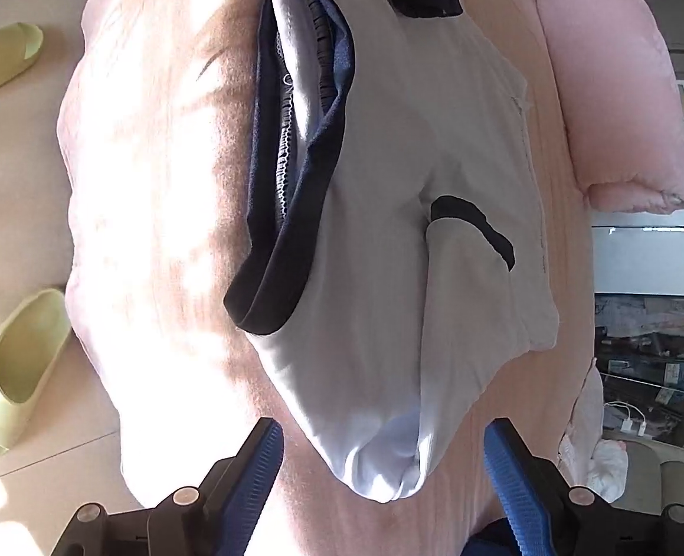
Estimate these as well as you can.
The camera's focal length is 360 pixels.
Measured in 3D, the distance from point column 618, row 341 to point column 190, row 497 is 231 cm.
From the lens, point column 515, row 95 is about 38 cm away.
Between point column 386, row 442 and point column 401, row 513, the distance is 7 cm.
